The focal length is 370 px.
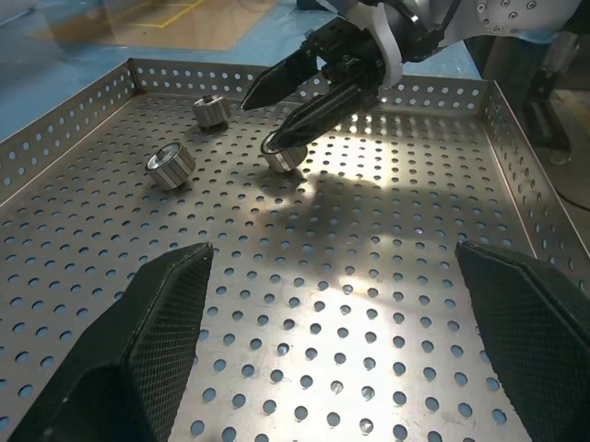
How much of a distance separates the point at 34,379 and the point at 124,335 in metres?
0.175

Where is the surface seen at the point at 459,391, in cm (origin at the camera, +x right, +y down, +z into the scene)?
(7.9, 8.1, 17.3)

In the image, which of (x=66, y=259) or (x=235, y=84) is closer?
(x=66, y=259)

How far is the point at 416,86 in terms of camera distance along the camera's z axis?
37.7cm

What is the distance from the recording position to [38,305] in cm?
22.0

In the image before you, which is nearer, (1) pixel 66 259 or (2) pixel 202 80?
(1) pixel 66 259

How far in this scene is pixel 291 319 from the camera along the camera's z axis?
207mm

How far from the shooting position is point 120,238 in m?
0.258

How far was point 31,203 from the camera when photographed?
0.948 feet

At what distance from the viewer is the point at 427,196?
0.934 feet

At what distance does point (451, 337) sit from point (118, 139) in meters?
0.338

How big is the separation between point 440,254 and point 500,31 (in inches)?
6.54

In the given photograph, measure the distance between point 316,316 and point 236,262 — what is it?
0.065 m

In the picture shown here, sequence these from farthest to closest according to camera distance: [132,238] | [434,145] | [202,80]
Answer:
1. [202,80]
2. [434,145]
3. [132,238]

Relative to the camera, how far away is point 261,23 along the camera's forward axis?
61.1 cm

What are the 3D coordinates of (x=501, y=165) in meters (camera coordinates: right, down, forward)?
(0.180, -0.052, 0.314)

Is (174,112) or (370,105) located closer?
(370,105)

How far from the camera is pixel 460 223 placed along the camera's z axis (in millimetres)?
264

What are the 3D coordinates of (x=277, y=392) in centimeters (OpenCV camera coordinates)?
(-0.8, 8.2, 17.7)

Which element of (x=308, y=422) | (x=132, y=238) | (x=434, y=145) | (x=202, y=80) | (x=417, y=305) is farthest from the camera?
(x=202, y=80)

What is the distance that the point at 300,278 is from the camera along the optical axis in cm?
23.0

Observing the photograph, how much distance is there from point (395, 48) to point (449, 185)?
4.72 inches

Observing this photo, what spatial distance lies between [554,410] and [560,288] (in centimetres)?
2.2
